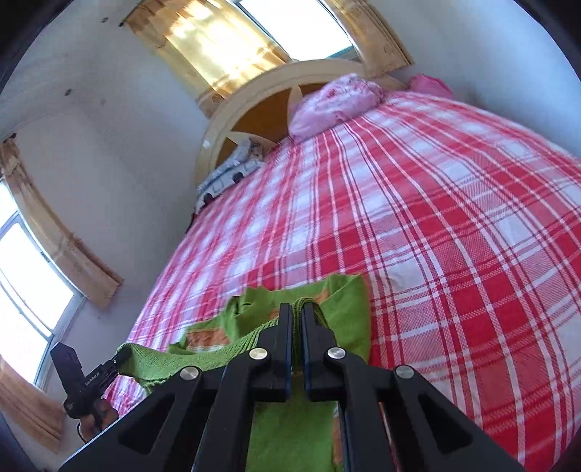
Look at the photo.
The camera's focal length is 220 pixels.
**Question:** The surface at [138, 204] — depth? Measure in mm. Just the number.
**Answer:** 1682

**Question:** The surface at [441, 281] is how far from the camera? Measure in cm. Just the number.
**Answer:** 21.5

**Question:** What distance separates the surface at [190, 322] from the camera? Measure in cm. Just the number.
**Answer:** 49.6

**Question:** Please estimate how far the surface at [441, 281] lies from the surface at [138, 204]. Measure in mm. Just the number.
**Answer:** 2218

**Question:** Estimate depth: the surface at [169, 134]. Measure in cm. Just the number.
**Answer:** 153.3

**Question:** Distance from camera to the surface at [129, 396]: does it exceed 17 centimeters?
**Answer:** Yes

